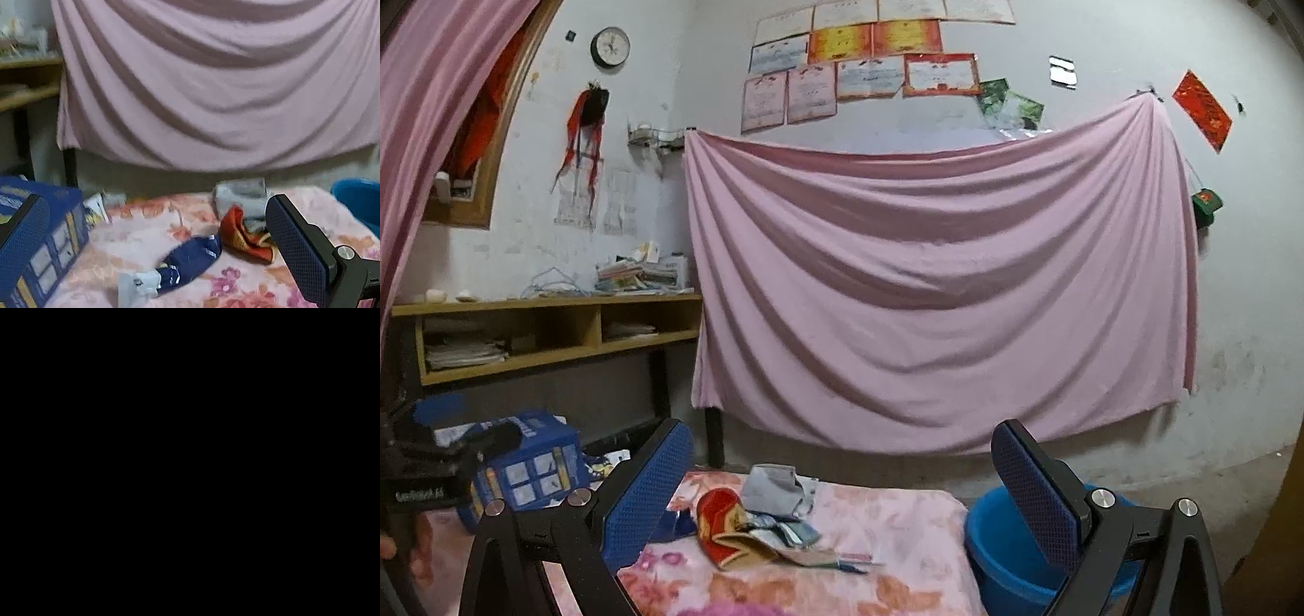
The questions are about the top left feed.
Between the grey crumpled bag near (239, 195) and pixel (367, 152), the object deeper in the scene is pixel (367, 152).
From the lens, pixel (230, 112) is about 109.6 centimetres away.
Pixel (113, 38) is at a depth of 94.8 centimetres.
Measured point to point, pixel (180, 18) and the grey crumpled bag near (239, 195) are 85.1 centimetres apart.
The picture puts pixel (340, 68) at a depth of 104.3 centimetres.
The Euclidean distance from pixel (230, 112) to pixel (179, 122) measures 22.6 centimetres.
